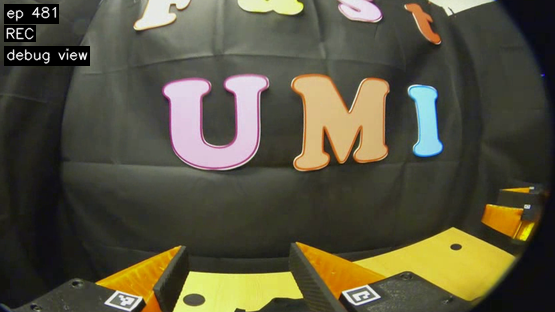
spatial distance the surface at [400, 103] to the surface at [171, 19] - 84 centimeters
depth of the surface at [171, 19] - 52 centimeters
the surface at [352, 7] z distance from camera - 58 centimeters
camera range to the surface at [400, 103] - 60 centimeters
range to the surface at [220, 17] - 54 centimeters
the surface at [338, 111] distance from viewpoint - 56 centimeters
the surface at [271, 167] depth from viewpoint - 54 centimeters
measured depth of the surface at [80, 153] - 45 centimeters
